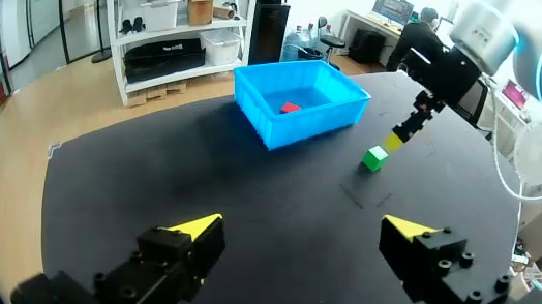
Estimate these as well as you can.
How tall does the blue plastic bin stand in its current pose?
0.073 m
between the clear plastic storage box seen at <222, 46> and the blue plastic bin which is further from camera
the clear plastic storage box
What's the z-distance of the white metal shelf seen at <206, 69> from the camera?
1.582 m
